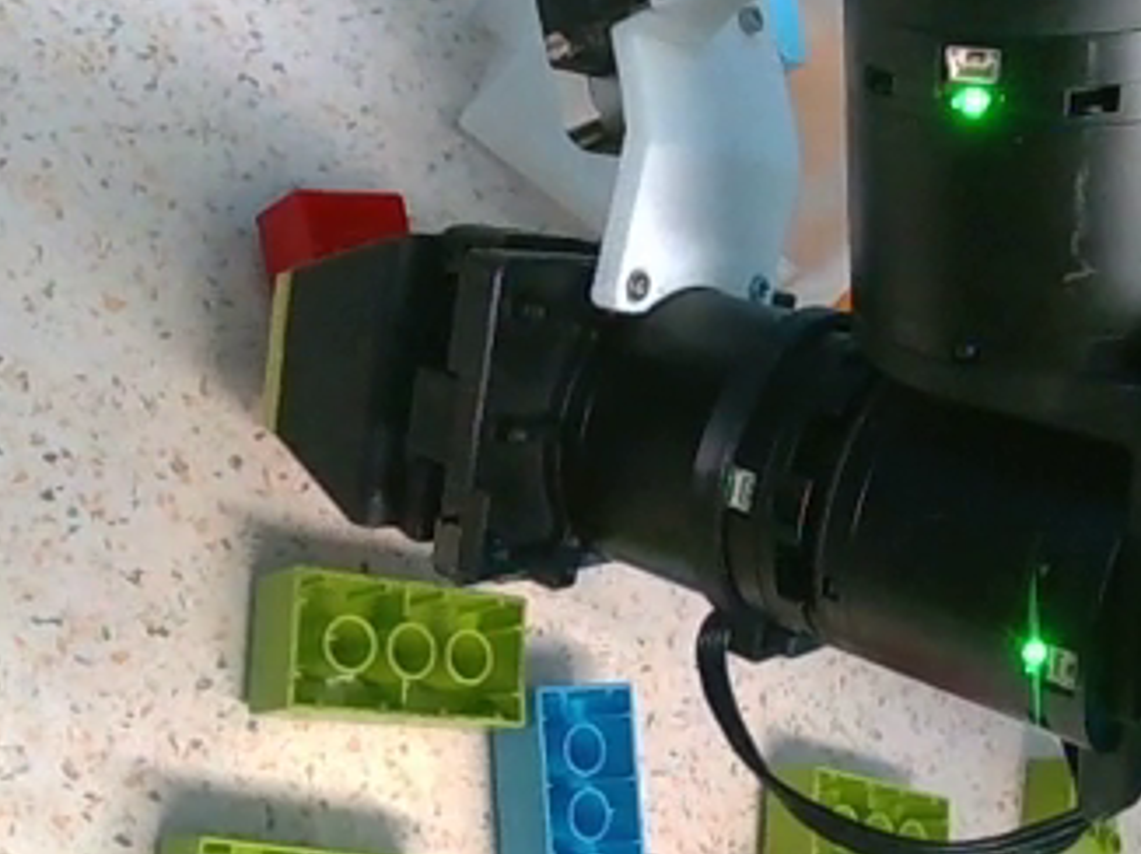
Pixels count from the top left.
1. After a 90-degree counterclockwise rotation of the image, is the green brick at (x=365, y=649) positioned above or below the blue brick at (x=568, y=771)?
below
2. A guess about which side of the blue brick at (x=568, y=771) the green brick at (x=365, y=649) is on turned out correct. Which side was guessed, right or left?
left
